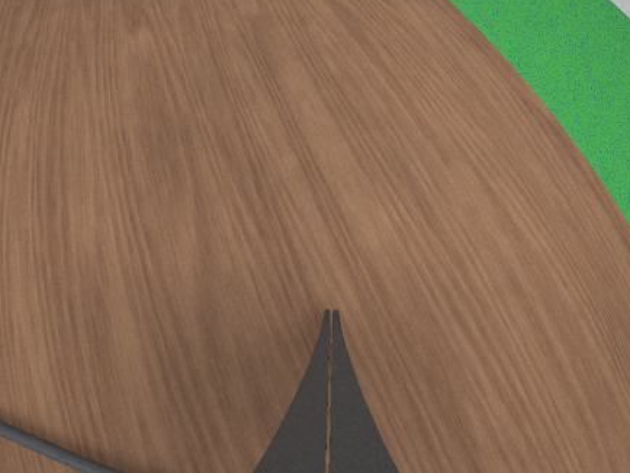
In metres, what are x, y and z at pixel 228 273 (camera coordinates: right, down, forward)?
(-0.033, 0.014, 0.161)

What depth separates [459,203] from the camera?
0.193 meters

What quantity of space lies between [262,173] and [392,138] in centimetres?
7.0

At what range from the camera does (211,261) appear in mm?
162

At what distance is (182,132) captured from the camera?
0.626ft

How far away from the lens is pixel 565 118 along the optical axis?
177.9 cm

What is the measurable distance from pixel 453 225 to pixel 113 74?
19.6 centimetres

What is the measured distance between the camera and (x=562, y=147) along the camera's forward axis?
229 mm

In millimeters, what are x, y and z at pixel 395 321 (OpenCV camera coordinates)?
(31, 33, 161)

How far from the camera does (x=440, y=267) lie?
175 mm

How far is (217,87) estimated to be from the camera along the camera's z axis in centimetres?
20.8

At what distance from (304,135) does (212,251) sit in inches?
2.92

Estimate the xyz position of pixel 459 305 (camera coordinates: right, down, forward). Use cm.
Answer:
(6.0, 2.9, 16.8)

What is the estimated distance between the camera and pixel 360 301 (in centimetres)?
16.3

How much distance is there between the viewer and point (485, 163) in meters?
0.210
